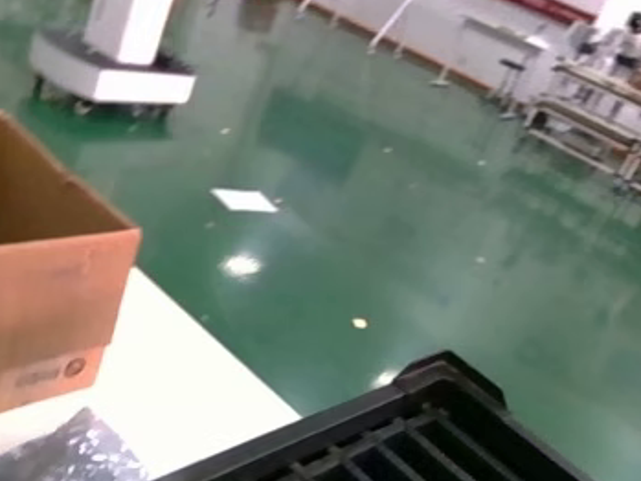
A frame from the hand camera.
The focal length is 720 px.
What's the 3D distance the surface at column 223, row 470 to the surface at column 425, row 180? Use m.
3.92 metres
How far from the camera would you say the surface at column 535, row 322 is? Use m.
3.06 metres
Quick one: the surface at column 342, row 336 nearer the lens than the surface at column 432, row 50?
Yes
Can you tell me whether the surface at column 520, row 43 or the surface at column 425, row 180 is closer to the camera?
The surface at column 425, row 180
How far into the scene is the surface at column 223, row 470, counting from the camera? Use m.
0.42 metres
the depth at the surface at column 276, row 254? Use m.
2.73 metres
